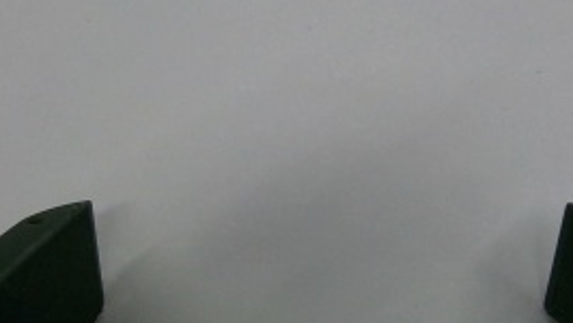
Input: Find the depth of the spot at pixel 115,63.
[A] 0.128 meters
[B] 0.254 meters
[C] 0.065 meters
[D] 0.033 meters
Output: A
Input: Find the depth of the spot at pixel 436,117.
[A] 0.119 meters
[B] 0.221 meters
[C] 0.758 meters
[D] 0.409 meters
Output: A
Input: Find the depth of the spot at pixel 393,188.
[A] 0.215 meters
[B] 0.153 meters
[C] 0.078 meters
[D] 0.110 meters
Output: D
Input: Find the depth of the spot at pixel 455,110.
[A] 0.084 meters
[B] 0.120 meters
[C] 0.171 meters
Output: B
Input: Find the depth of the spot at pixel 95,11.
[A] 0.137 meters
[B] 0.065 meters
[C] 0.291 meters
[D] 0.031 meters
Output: A
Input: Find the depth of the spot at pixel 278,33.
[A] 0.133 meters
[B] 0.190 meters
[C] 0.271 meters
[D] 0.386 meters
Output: A
